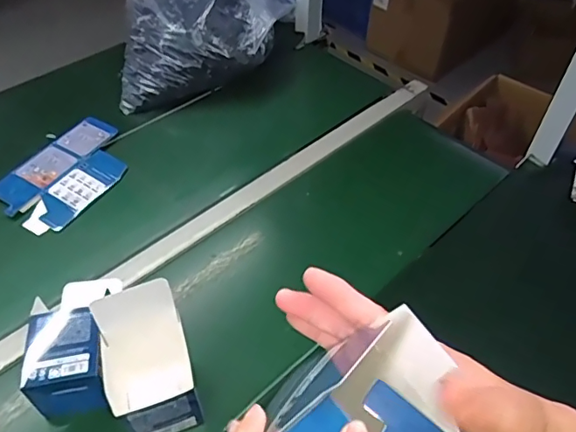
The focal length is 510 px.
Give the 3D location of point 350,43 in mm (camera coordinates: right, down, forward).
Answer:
(269, -748, 2159)

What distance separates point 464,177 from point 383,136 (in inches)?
6.65

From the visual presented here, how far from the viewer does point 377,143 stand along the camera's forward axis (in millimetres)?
873

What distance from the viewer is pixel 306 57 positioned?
1104 millimetres

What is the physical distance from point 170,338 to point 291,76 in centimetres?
73.4

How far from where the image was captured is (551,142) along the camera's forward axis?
0.944 meters

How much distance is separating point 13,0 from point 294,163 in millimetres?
2131

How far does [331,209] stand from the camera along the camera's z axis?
34.66 inches

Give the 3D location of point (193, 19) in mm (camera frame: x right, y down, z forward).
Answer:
(-174, -363, 916)

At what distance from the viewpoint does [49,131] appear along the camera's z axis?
89.6cm

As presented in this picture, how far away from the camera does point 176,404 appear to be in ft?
1.781

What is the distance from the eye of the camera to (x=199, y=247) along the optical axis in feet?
2.599

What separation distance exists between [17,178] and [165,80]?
0.305 meters

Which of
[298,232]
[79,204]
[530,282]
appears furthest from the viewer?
[530,282]

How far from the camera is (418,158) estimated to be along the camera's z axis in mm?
892

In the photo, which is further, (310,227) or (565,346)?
(565,346)

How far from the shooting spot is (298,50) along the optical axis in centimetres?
108.9

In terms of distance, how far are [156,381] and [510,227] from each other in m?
0.711

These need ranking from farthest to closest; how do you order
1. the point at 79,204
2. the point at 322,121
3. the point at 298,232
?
1. the point at 322,121
2. the point at 298,232
3. the point at 79,204

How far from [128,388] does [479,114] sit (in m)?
1.134

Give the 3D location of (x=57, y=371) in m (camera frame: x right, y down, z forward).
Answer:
(-0.249, 0.167, 0.551)

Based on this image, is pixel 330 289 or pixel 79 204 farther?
pixel 79 204

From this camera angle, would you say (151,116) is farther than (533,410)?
Yes
